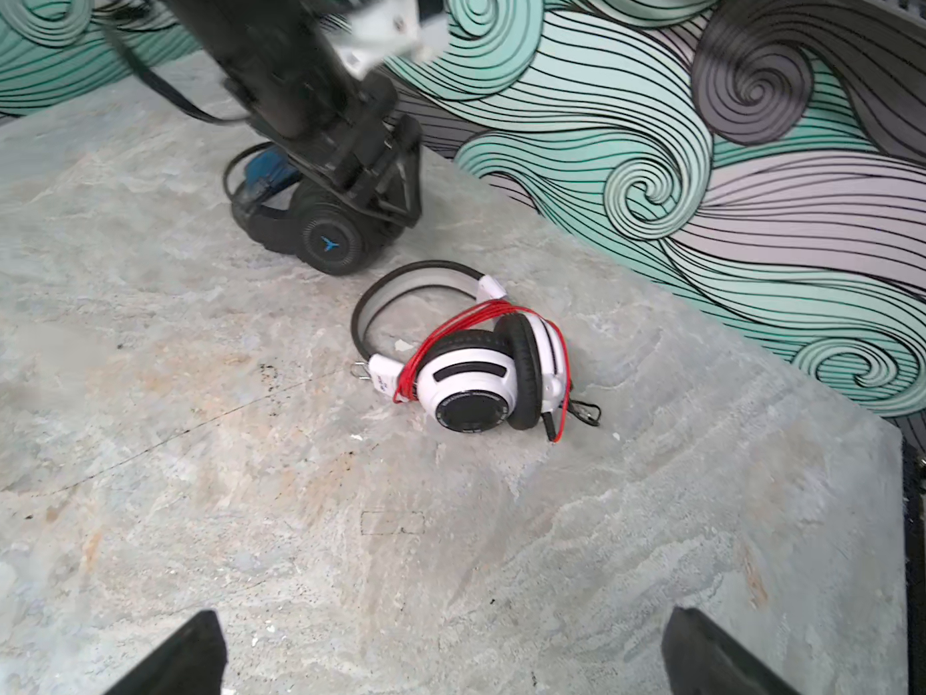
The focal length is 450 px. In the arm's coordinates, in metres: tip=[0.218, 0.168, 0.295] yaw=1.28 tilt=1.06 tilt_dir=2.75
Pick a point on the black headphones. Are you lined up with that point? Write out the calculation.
Black headphones: pixel (317, 230)
Where the gripper would land if lowered vertically: (367, 679)
Gap right in the image ~ -0.086 m
Gap up in the image ~ 0.365 m
Image right, in the arm's axes = (cos(yaw), sin(yaw)) = (cos(1.28), sin(1.28)) = (0.287, 0.958)
Image up, in the arm's axes = (-sin(yaw), cos(yaw)) = (-0.958, 0.287)
Move = gap right * image right + gap up * image up = -0.086 * (0.287, 0.958) + 0.365 * (-0.958, 0.287) = (-0.374, 0.022) m
Target = tip + move = (0.218, 0.168) + (-0.374, 0.022) = (-0.156, 0.190) m
Length of the move = sqrt((-0.374)**2 + 0.022**2) = 0.375 m
Lined up (within 0.02 m)? 0.375 >= 0.02, so no
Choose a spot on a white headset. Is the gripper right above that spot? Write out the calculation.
White headset: pixel (491, 375)
Where the gripper would land if lowered vertically: (367, 679)
Gap right in the image ~ 0.082 m
Gap up in the image ~ 0.203 m
Image right, in the arm's axes = (cos(yaw), sin(yaw)) = (cos(1.28), sin(1.28)) = (0.287, 0.958)
Image up, in the arm's axes = (-sin(yaw), cos(yaw)) = (-0.958, 0.287)
Move = gap right * image right + gap up * image up = 0.082 * (0.287, 0.958) + 0.203 * (-0.958, 0.287) = (-0.171, 0.137) m
Target = tip + move = (0.218, 0.168) + (-0.171, 0.137) = (0.047, 0.305) m
Length of the move = sqrt((-0.171)**2 + 0.137**2) = 0.219 m
Lined up (within 0.02 m)? 0.219 >= 0.02, so no
